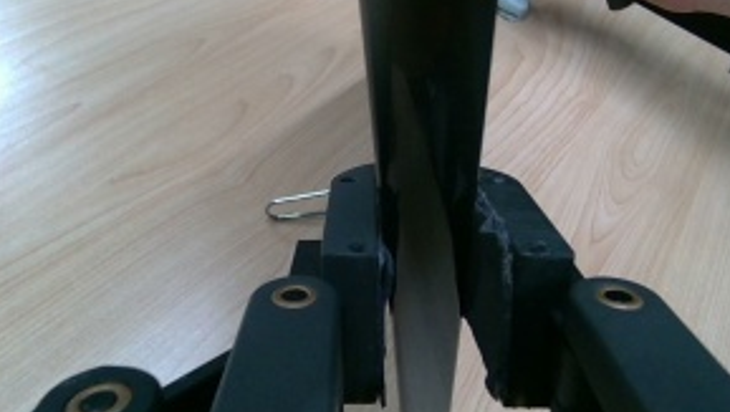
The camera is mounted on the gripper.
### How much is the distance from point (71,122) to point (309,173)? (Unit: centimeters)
Straight-line distance, point (71,122) to point (309,173): 13.5 centimeters.

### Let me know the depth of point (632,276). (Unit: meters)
The estimated depth of point (632,276) from the camera is 0.328 meters.

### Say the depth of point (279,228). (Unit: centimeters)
Relative to the camera, point (279,228) sits at a depth of 29.2 centimeters.

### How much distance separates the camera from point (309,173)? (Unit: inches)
The estimated depth of point (309,173) from the camera is 12.7 inches.

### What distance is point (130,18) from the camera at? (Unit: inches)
Relative to the camera, point (130,18) sits at a depth of 14.6 inches.

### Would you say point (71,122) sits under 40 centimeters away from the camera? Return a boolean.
true

